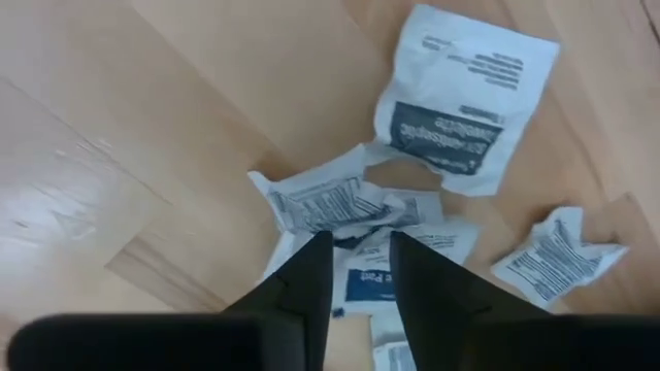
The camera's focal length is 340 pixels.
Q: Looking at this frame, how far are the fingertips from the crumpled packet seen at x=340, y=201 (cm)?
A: 1.6 centimetres.
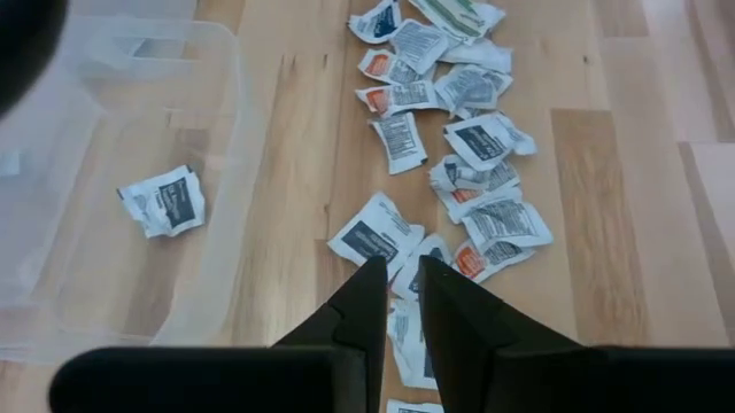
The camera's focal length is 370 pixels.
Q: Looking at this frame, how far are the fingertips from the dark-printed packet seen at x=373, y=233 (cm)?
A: 14.4 centimetres.
